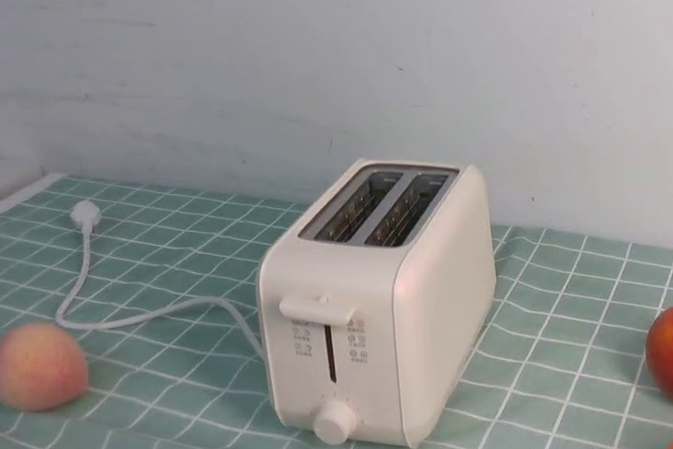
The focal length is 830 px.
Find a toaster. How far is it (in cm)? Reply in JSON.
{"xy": [373, 308], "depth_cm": 58.9}
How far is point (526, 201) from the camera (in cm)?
98.0
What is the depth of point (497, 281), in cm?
89.3
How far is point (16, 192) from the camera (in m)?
1.24
